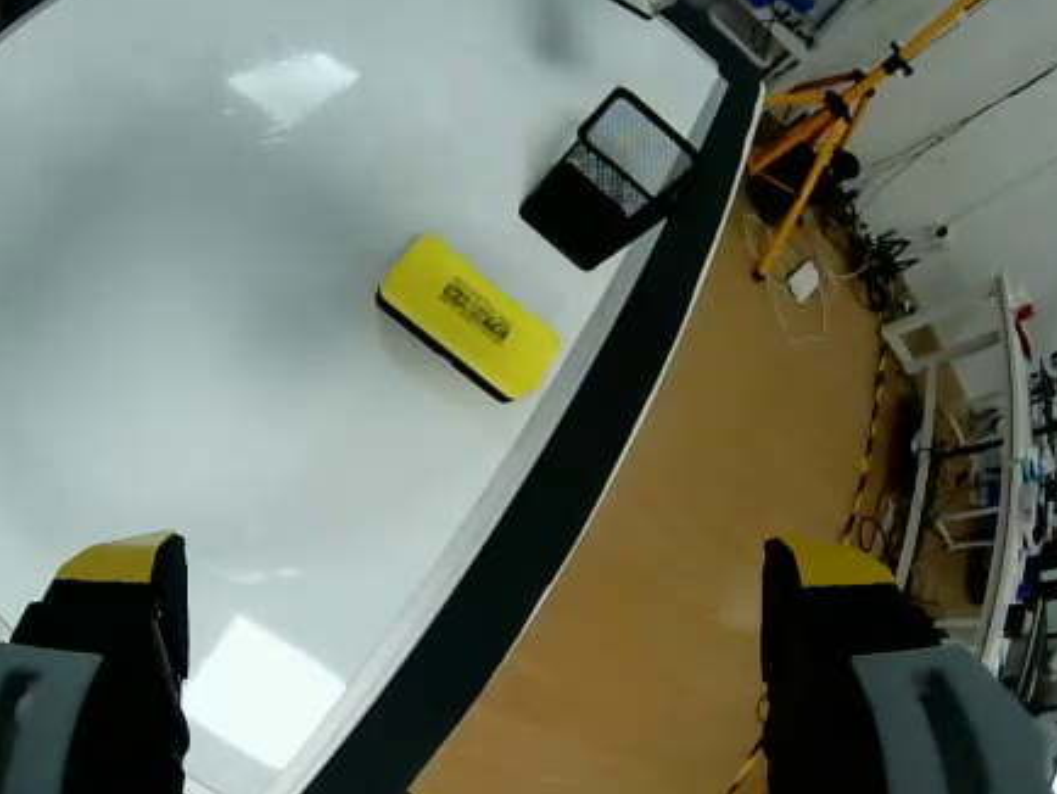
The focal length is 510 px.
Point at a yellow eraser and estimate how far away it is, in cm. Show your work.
Pixel: (432, 288)
Opposite edges: (398, 263), (544, 378)
Size in the image = √((544 - 398)² + (378 - 263)²) = 186 px
Actual size ≈ 10.9 cm
Depth = focal length · actual size / size in the image = 510 · 10.9 / 186 = 29.9 cm
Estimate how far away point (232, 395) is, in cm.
26.5
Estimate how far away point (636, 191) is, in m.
0.286
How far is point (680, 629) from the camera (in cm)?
114.4
